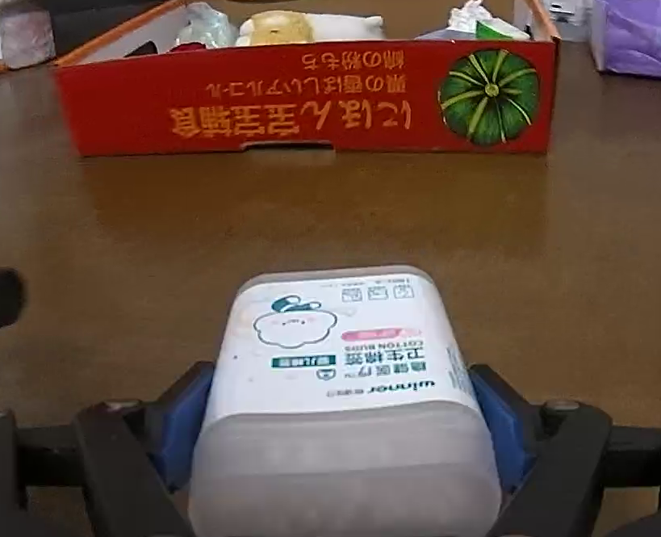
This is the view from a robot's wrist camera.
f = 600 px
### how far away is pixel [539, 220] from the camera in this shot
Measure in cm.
28.7

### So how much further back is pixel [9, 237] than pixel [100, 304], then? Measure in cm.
6.1

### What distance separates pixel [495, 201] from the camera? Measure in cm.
30.5

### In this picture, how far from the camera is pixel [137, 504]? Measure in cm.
6.6

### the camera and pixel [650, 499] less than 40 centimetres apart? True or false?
true

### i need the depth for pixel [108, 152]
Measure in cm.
39.9

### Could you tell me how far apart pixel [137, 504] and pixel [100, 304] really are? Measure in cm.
21.5

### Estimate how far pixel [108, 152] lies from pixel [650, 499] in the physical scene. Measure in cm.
38.4

